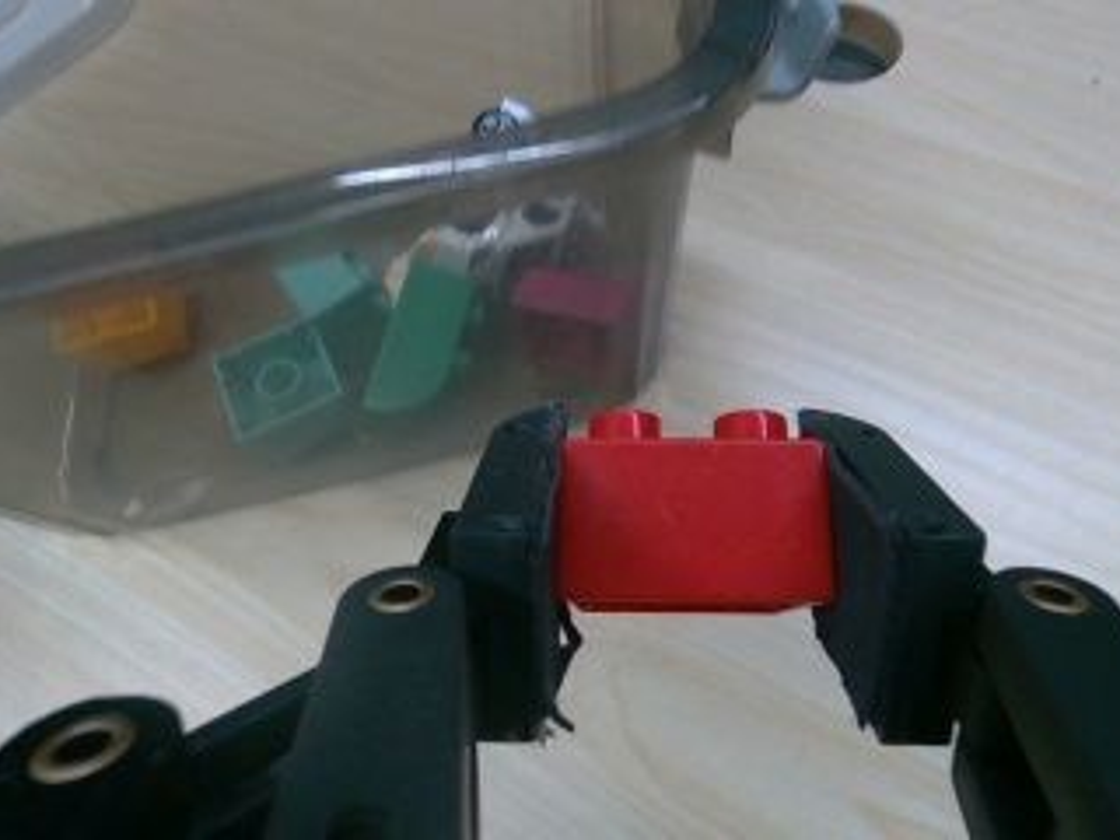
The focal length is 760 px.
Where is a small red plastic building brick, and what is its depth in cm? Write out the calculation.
Pixel: (694, 516)
Edges: (696, 439), (696, 610)
Apparent size = 610 - 439 = 171 px
Actual size ~ 1.9 cm
Distance from the camera = focal length * actual size / apparent size = 760 * 1.9 / 171 = 8.4 cm
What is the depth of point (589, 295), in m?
0.17
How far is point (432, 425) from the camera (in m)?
0.21
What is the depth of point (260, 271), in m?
0.13
